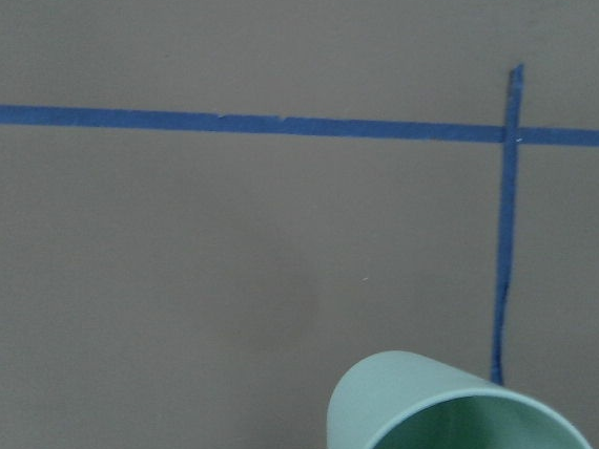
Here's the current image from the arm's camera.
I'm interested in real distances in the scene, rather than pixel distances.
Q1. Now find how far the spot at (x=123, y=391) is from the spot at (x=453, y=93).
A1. About 0.244 m, straight-line.

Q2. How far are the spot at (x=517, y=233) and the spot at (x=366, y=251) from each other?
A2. I get 0.089 m.

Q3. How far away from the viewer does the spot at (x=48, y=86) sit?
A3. Depth: 0.251 m.

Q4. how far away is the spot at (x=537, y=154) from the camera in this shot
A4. Depth: 0.281 m.

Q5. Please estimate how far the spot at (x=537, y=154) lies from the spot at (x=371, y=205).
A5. That's roughly 0.102 m.

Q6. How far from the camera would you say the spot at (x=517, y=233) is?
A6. The depth is 0.282 m.

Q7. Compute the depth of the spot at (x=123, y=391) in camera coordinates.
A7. Close to 0.263 m.

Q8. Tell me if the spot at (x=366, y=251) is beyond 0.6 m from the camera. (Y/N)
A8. N.

